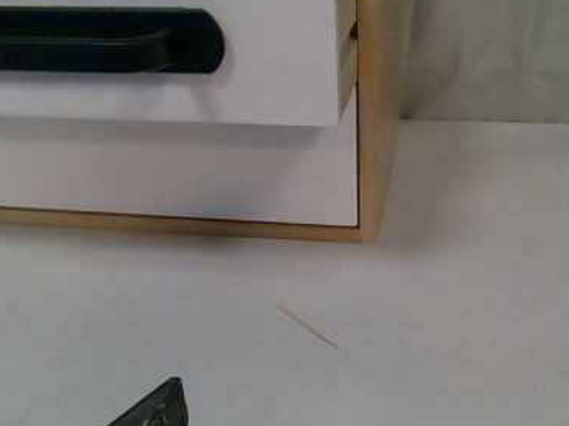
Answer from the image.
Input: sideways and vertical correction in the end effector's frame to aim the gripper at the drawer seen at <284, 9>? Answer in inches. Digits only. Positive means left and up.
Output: (1.9, 1.1)
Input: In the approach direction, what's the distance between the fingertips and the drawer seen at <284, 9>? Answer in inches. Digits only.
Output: 8.4
